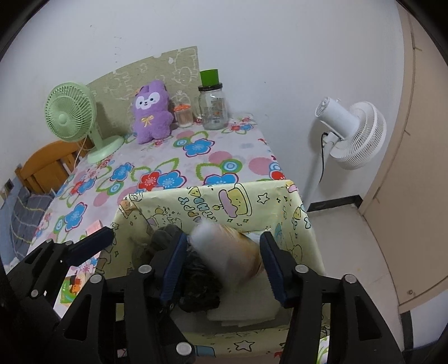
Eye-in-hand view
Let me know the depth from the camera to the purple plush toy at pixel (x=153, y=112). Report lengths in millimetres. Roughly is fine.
467
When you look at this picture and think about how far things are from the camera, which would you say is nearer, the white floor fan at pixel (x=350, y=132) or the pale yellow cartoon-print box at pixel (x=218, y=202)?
pale yellow cartoon-print box
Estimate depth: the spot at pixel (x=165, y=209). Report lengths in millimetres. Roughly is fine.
191
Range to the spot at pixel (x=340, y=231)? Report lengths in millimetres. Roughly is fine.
958
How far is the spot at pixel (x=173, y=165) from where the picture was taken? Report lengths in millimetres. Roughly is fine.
390
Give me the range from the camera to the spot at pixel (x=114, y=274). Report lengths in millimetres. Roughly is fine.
130
